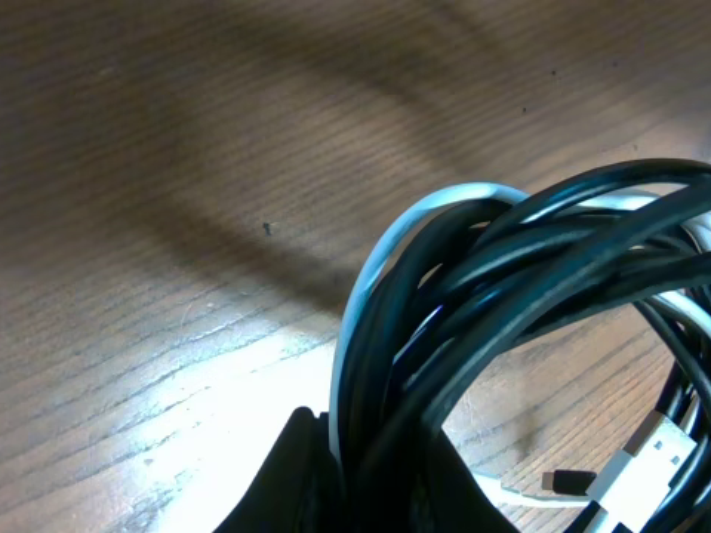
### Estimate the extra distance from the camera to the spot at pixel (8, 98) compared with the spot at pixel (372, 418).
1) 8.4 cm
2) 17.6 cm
1

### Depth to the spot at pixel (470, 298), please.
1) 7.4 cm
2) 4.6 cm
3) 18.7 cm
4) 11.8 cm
1

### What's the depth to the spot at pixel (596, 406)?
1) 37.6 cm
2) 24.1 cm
2

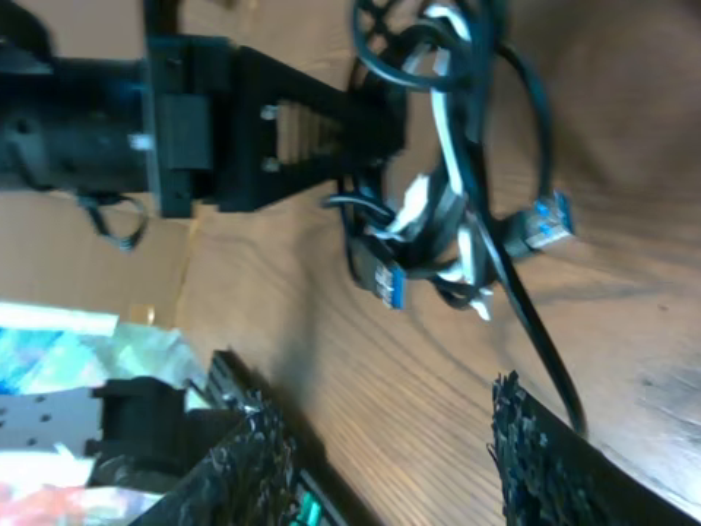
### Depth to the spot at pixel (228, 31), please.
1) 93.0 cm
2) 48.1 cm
1

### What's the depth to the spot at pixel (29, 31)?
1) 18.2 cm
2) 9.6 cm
1

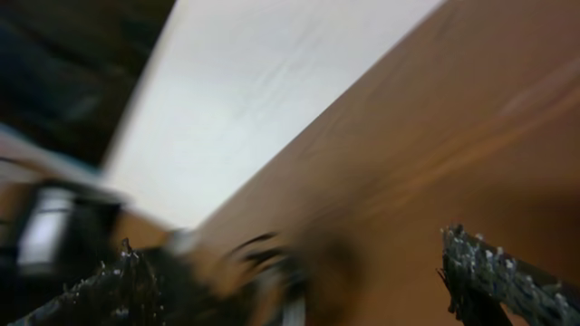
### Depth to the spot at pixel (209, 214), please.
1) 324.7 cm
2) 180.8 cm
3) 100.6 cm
3

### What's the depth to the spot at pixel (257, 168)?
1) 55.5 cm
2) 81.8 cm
2

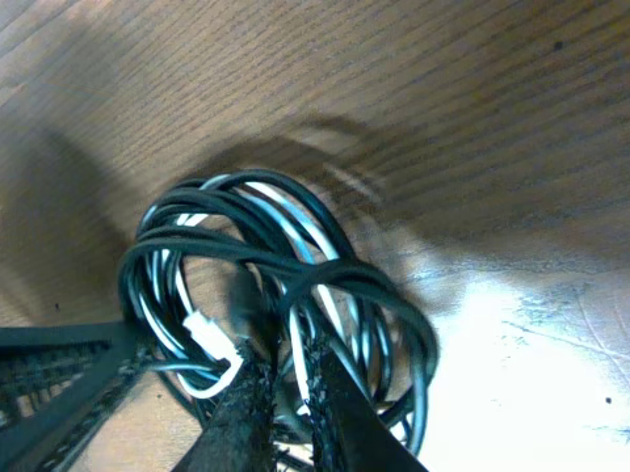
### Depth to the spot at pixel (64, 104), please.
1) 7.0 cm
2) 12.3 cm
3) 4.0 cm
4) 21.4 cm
4

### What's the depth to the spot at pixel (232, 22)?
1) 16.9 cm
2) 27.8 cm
1

